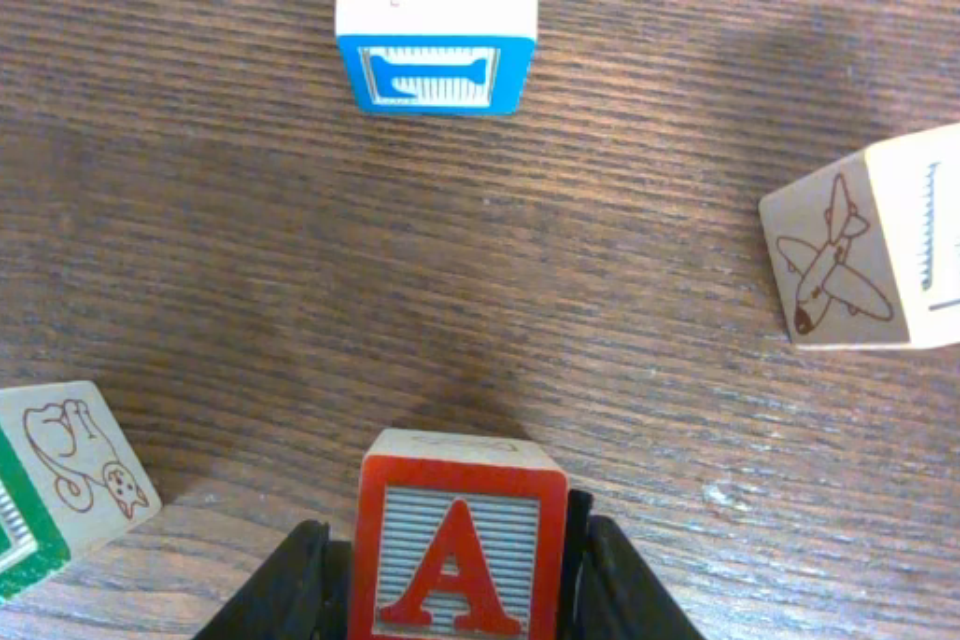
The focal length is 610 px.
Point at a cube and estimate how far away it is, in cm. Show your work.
Pixel: (893, 226)
Endpoints: (885, 142), (933, 345)
Size in the image = sqrt((933 - 885)**2 + (345 - 142)**2) = 209 px
Actual size ~ 3.1 cm
Distance from the camera = focal length * actual size / size in the image = 610 * 3.1 / 209 = 9.0 cm
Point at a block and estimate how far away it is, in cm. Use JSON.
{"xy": [8, 486], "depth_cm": 9.2}
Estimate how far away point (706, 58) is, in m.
0.12
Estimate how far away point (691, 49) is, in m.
0.12
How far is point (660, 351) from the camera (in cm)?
12.0
